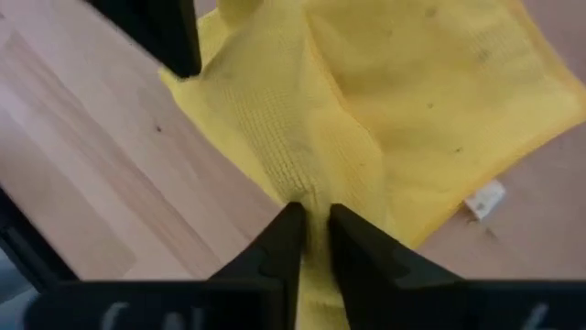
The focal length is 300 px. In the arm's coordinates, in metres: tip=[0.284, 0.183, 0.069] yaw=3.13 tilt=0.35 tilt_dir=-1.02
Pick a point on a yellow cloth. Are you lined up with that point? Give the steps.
Yellow cloth: pixel (371, 101)
Going straight down, the gripper lands at: (335, 187)
Gap right in the picture ~ 0.020 m
Gap up in the picture ~ 0.051 m
Picture right, in the arm's axes = (cos(yaw), sin(yaw)) = (cos(3.13), sin(3.13)) = (-1.000, 0.012)
Picture up, in the arm's axes = (-sin(yaw), cos(yaw)) = (-0.012, -1.000)
Move = gap right * picture right + gap up * picture up = 0.020 * (-1.000, 0.012) + 0.051 * (-0.012, -1.000) = (-0.021, -0.051) m
Target = tip + move = (0.284, 0.183) + (-0.021, -0.051) = (0.263, 0.132) m
Distance to move = sqrt((-0.021)**2 + (-0.051)**2) = 0.055 m
Lined up (within 0.02 m)? 0.055 >= 0.02, so no
